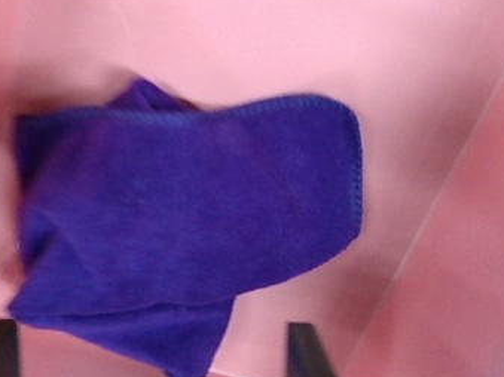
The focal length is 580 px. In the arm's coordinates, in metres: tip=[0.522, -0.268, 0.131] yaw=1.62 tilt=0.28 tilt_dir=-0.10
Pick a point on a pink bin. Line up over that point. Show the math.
Pink bin: at (489, 149)
Where the gripper would land: (178, 182)
Offset right in the image ≈ 0.142 m
Offset up in the image ≈ 0.012 m
Image right, in the arm's axes = (cos(yaw), sin(yaw)) = (cos(1.62), sin(1.62)) = (-0.049, 0.999)
Image up, in the arm's axes = (-sin(yaw), cos(yaw)) = (-0.999, -0.049)
Move = offset right × image right + offset up × image up = 0.142 × (-0.049, 0.999) + 0.012 × (-0.999, -0.049) = (-0.019, 0.141) m
New position = tip + move = (0.522, -0.268) + (-0.019, 0.141) = (0.503, -0.127) m
Length of the move = √((-0.019)² + 0.141²) = 0.142 m
Lined up to begin with (within 0.02 m)? 0.142 ≥ 0.02, so no
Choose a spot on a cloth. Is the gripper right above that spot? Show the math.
Cloth: at (185, 214)
Where the gripper would land: (178, 182)
Offset right in the image ≈ 0.003 m
Offset up in the image ≈ -0.016 m
Image right, in the arm's axes = (cos(yaw), sin(yaw)) = (cos(1.62), sin(1.62)) = (-0.049, 0.999)
Image up, in the arm's axes = (-sin(yaw), cos(yaw)) = (-0.999, -0.049)
Move = offset right × image right + offset up × image up = 0.003 × (-0.049, 0.999) + (-0.016) × (-0.999, -0.049) = (0.016, 0.004) m
New position = tip + move = (0.522, -0.268) + (0.016, 0.004) = (0.538, -0.264) m
Length of the move = √(0.016² + 0.004²) = 0.016 m
Lined up (within 0.02 m)? 0.016 < 0.02, so yes
